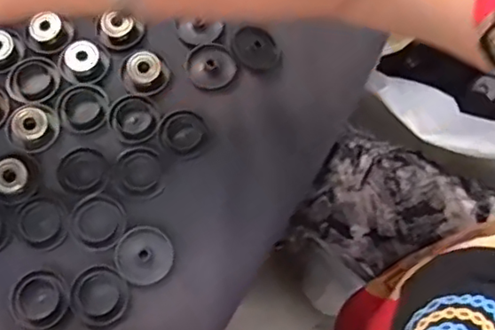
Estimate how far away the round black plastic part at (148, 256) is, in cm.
34.9
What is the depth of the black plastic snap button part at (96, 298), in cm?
34.1
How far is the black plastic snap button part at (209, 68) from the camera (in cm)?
39.6
